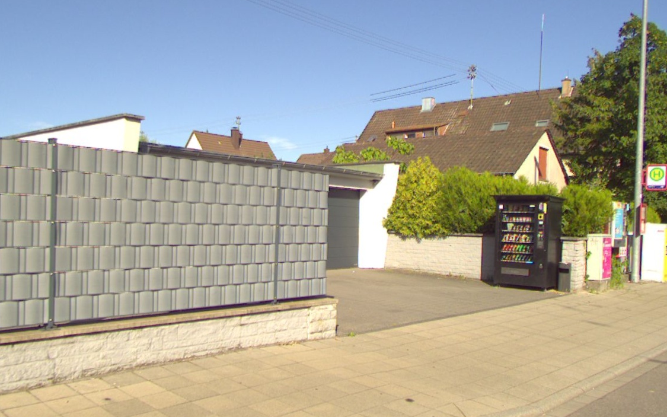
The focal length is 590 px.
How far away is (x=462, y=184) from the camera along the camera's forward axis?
604 inches

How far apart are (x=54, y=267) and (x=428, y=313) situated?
5874 mm

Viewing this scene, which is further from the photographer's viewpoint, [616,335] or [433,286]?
[433,286]

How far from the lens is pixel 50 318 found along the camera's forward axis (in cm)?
450

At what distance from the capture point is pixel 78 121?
10310 mm

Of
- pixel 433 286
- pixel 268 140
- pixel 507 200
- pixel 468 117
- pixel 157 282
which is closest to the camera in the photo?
pixel 157 282

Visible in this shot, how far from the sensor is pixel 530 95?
42.7 m

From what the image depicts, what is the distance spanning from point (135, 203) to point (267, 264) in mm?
1729

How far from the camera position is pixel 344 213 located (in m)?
15.9

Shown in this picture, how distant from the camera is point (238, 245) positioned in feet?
19.7

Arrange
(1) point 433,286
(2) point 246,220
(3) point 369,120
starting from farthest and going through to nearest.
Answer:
1. (3) point 369,120
2. (1) point 433,286
3. (2) point 246,220

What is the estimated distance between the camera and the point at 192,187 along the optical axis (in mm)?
5561

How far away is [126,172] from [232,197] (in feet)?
4.03

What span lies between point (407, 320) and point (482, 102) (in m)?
39.4

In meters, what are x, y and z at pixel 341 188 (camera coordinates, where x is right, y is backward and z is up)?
(0.17, -15.82, 0.51)

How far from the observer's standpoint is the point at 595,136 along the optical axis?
87.0 ft

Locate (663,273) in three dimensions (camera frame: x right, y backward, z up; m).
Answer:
(8.61, -16.47, -1.66)

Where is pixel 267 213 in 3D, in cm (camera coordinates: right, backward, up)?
(-72, -635, -5)

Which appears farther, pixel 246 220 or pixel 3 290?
pixel 246 220

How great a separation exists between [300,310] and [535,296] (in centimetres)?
647

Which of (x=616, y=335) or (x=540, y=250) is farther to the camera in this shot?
(x=540, y=250)

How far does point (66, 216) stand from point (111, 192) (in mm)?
467

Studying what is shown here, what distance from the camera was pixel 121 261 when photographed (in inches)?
197
